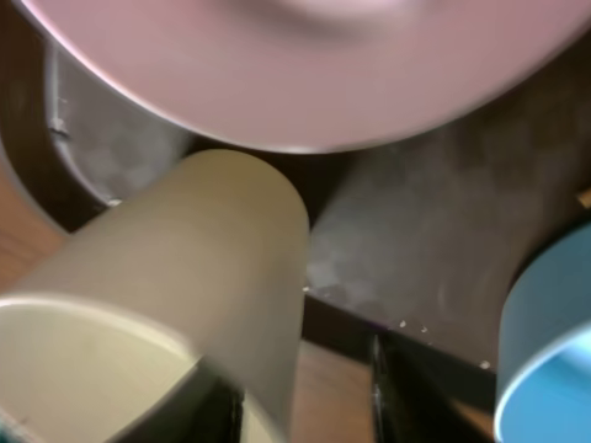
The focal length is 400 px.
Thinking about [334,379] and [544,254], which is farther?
[334,379]

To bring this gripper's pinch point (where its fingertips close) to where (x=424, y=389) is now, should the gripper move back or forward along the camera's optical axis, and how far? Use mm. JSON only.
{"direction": "back", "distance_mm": 25}

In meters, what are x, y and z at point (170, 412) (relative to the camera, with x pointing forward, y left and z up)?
(0.061, 0.019, -0.029)

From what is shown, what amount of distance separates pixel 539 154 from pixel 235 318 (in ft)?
0.331

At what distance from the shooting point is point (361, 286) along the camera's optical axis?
0.161 metres

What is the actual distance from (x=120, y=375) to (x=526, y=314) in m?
0.125

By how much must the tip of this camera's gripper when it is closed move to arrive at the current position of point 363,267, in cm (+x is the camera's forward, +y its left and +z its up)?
(6.0, -2.5, 1.7)

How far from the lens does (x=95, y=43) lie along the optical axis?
7.9cm

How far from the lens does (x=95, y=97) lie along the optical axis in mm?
135

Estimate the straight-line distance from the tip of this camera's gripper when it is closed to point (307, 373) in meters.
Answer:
0.117

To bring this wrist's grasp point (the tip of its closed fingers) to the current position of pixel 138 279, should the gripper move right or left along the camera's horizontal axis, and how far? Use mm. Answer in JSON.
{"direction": "left", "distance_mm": 30}

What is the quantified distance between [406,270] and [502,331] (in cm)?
3.9

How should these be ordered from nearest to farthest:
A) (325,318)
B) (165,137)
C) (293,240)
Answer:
(293,240)
(165,137)
(325,318)

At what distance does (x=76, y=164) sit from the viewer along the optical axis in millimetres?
153

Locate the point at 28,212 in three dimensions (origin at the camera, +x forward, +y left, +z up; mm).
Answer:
(176, 117, 4)

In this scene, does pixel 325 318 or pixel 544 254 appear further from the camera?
pixel 325 318

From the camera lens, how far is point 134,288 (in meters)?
0.070

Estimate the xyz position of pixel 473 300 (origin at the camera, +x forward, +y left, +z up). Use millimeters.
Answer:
(153, -69, -31)

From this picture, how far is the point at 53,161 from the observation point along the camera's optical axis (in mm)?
152

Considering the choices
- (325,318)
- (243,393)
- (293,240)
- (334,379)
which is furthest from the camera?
(334,379)

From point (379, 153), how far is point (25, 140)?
0.413ft

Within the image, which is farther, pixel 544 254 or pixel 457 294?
pixel 457 294

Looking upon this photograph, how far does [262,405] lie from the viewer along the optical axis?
74 mm

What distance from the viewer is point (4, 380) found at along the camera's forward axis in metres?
0.096

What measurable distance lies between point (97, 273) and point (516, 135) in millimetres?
115

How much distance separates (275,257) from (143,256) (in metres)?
0.034

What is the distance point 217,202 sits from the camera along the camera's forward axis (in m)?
0.102
